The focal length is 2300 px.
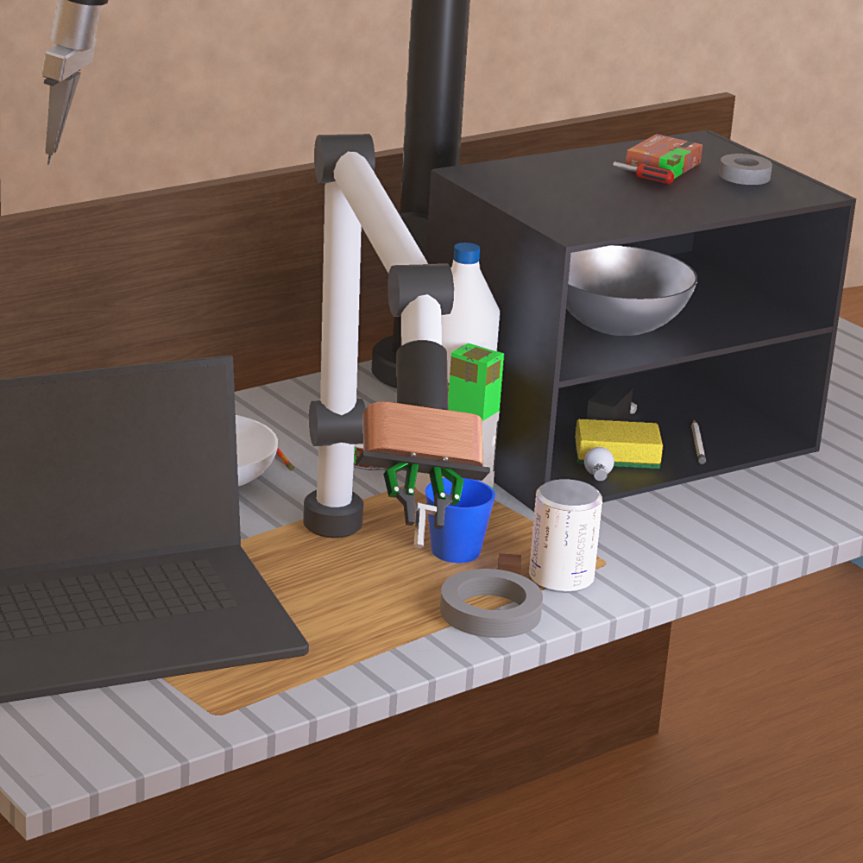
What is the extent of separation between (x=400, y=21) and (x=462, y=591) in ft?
9.161

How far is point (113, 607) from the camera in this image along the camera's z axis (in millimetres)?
2476

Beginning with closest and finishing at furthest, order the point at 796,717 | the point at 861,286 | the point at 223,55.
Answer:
the point at 796,717, the point at 223,55, the point at 861,286

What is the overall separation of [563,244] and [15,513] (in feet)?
2.246

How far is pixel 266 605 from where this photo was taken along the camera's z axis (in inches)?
98.57

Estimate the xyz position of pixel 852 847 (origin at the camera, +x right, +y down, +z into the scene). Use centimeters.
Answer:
(68.0, 67.2, 372.2)

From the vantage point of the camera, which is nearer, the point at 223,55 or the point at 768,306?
the point at 768,306

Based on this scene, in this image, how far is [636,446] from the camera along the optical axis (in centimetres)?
287.3

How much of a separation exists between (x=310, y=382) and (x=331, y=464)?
44.2 centimetres

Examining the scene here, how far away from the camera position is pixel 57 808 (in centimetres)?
216.3

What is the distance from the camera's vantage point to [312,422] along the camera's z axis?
2.647 metres

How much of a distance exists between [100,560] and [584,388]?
810mm

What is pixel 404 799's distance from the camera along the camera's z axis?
366.4cm

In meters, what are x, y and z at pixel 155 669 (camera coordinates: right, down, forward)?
(-0.284, 0.245, 2.370)

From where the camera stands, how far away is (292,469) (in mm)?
2834

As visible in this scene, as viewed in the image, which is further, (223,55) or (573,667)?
(223,55)

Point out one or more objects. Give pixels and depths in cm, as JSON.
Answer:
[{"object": "can", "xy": [565, 535], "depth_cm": 256.0}, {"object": "pencil", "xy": [698, 443], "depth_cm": 294.3}]

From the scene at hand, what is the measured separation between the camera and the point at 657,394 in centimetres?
309.6
